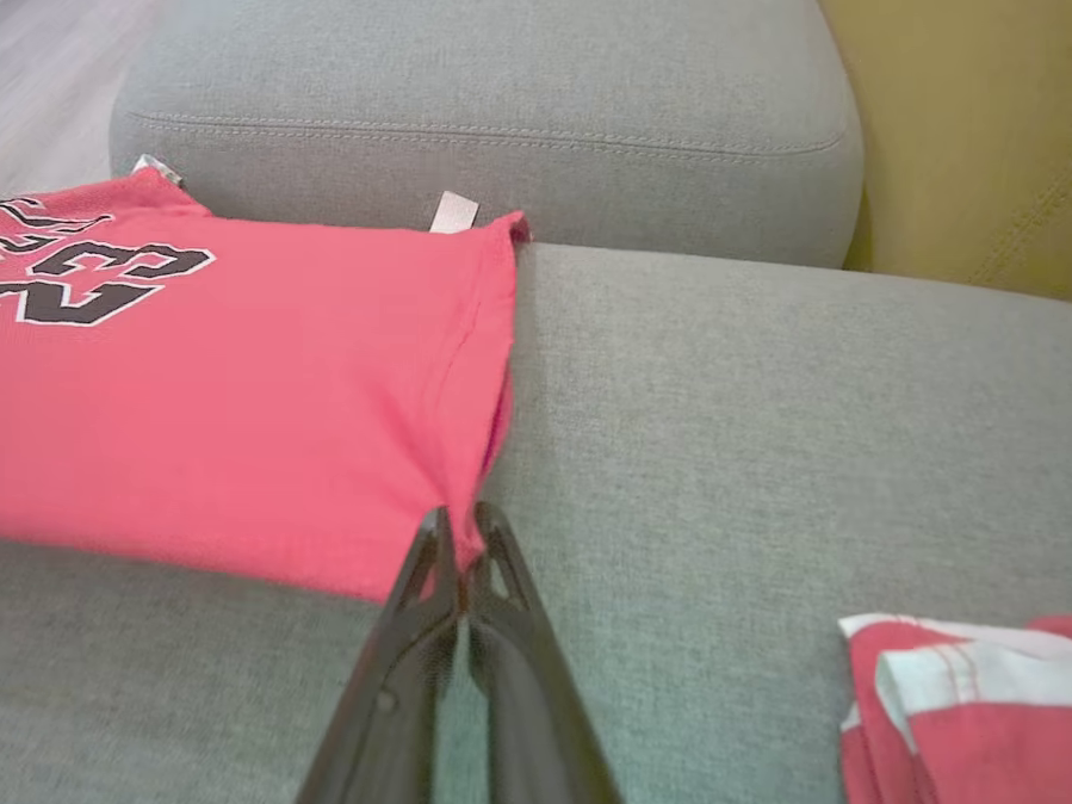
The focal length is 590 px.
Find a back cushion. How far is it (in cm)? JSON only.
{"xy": [479, 107], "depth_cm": 37.0}
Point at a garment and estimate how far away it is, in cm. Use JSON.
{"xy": [86, 369], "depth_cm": 18.6}
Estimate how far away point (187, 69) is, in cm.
40.1
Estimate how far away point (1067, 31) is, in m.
0.27
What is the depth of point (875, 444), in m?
0.20
